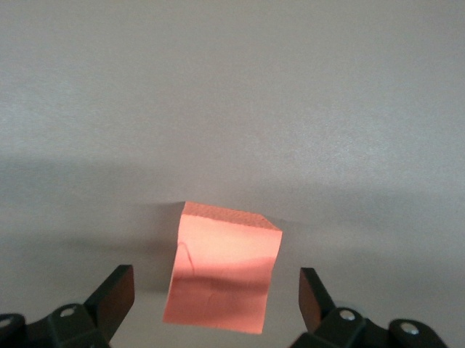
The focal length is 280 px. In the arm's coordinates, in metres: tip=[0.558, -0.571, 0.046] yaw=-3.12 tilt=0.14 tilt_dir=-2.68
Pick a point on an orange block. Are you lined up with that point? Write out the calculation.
Orange block: pixel (221, 280)
Going straight down, the gripper lands at: (217, 283)
Error right in the image ≈ 0.002 m
Error up in the image ≈ 0.005 m
Image right, in the arm's axes = (cos(yaw), sin(yaw)) = (cos(-3.12), sin(-3.12)) = (-1.000, -0.022)
Image up, in the arm's axes = (-sin(yaw), cos(yaw)) = (0.022, -1.000)
Move = error right * image right + error up * image up = 0.002 * (-1.000, -0.022) + 0.005 * (0.022, -1.000) = (-0.002, -0.005) m
Goal = tip + move = (0.558, -0.571) + (-0.002, -0.005) = (0.556, -0.576) m
Length of the move = sqrt((-0.002)^2 + (-0.005)^2) = 0.005 m
Lined up (within 0.02 m)? 0.005 < 0.02, so yes
